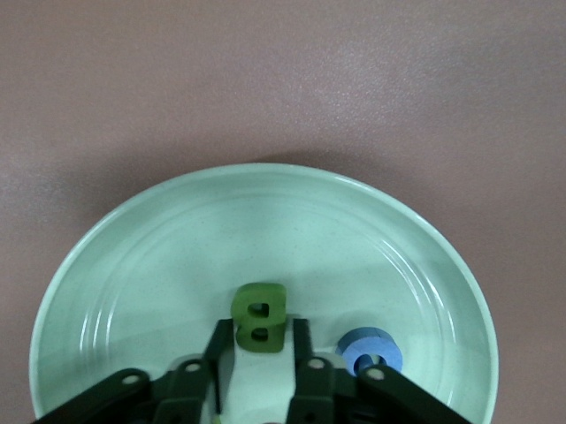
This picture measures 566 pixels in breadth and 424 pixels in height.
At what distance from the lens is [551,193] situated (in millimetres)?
152

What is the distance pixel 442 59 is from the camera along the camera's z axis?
0.462 ft

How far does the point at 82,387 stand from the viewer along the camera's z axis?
15.9 cm

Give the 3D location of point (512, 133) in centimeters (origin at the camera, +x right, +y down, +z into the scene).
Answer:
(9.9, -3.5, 14.7)

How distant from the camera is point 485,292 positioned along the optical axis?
16.3 centimetres

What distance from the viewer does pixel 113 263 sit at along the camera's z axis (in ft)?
0.493

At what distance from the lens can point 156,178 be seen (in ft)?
0.497

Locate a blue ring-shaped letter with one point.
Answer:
(371, 352)

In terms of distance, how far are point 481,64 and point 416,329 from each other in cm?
12.0

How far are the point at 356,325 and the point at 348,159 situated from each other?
7.9 centimetres

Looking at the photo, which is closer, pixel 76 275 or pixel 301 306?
pixel 76 275

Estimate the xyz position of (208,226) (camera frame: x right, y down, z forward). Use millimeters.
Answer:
(-34, 6, 151)

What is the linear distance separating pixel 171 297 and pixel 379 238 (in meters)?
0.099

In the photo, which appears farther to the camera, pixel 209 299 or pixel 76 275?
pixel 209 299

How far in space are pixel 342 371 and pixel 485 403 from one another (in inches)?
2.94

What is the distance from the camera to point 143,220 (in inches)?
5.52

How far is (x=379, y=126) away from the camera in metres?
0.146
